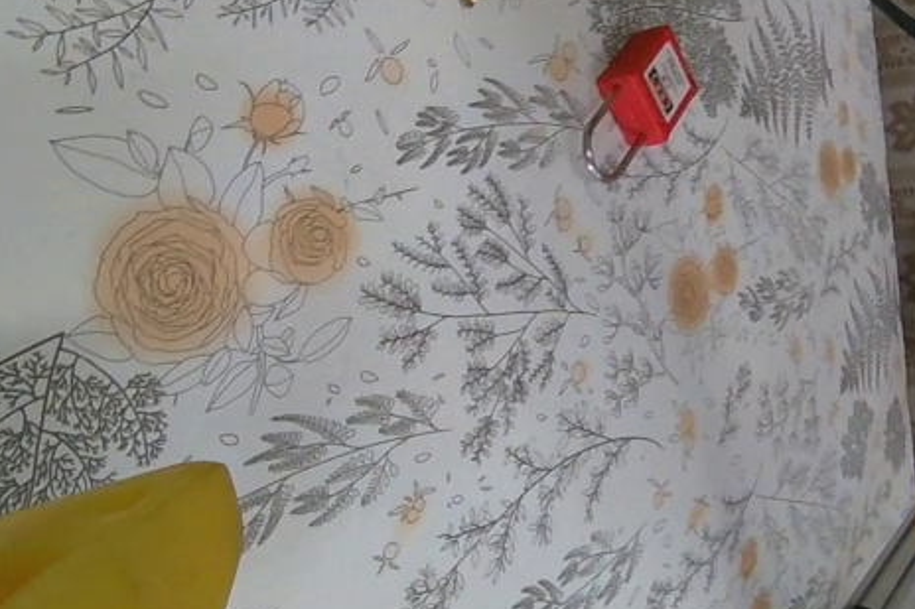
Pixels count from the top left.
- Which image direction, right or left, takes a centred tool away from the red padlock?
- Left
- If the red padlock were dragged vertically to the bottom of the photo, would the bottom-left quarter contain it?
- No
